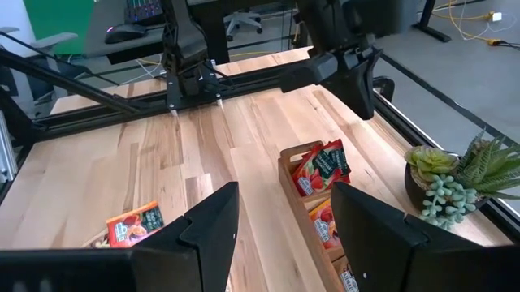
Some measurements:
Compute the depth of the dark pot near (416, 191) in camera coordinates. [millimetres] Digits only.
351
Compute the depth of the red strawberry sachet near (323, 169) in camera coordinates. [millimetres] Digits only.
366
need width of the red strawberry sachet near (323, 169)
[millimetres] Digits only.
77
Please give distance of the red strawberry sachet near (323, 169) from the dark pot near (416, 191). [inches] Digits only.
5.0
